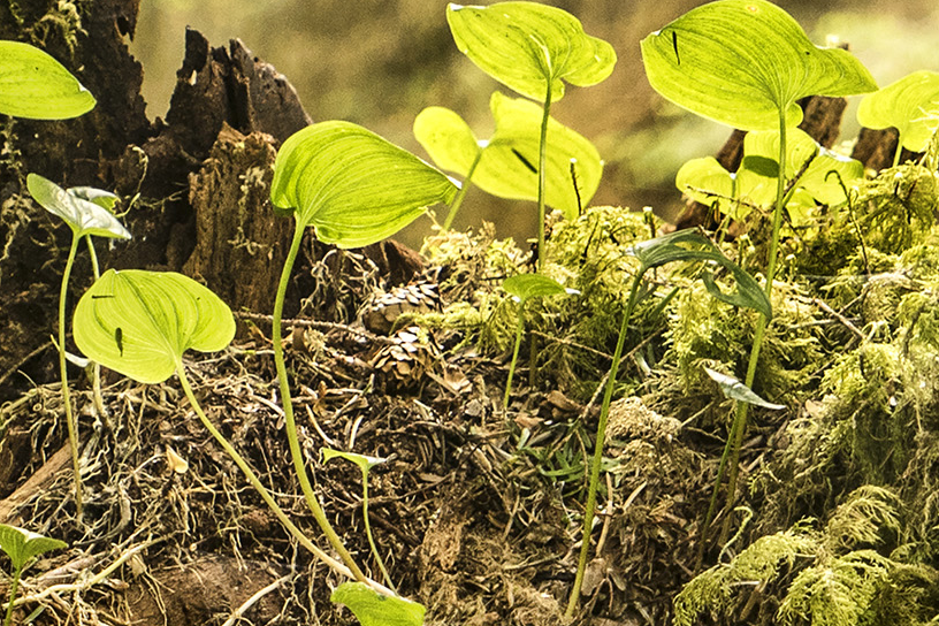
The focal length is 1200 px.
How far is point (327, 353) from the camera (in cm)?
43.7
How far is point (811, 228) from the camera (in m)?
0.466
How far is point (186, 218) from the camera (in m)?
0.459
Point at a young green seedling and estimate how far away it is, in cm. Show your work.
Pixel: (748, 91)
Edge pixels: (728, 457), (737, 0)
Apparent size = sqrt((737 - 728)^2 + (457 - 0)^2) = 457 px
Real size: about 13.6 cm
Depth = focal length * real size / apparent size = 1200 * 13.6 / 457 = 35.7 cm
